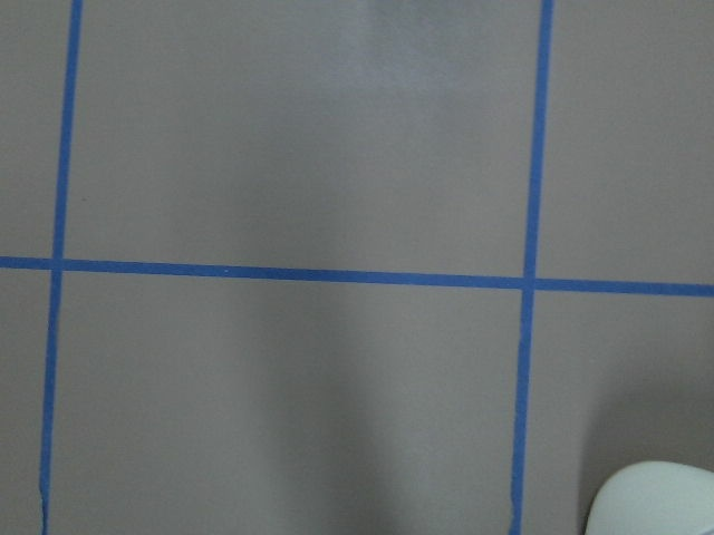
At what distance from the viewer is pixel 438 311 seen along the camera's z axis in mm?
428

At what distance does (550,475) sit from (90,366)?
399 millimetres

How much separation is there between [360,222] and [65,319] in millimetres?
269

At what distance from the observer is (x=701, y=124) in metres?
0.42

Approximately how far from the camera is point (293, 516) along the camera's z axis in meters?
0.43

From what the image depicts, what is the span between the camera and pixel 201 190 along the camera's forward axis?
43.9 centimetres

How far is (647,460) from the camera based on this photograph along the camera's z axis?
42.0 cm

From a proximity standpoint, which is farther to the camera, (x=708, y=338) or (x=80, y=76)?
(x=80, y=76)

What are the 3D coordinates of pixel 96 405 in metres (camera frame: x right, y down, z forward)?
(-0.225, 0.120, 0.443)

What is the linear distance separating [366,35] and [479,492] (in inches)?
15.46

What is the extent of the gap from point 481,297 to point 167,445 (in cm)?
29.4

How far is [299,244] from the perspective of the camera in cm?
43.4

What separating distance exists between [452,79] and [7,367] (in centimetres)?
45.6

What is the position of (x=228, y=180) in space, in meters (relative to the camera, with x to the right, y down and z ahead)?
(-0.110, -0.073, 0.437)

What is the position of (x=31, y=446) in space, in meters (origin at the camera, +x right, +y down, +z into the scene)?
(-0.284, 0.158, 0.446)

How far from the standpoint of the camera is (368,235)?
431 millimetres

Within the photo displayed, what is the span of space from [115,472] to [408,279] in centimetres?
30.2

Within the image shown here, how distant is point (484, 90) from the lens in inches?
16.78

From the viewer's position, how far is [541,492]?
1.392 feet
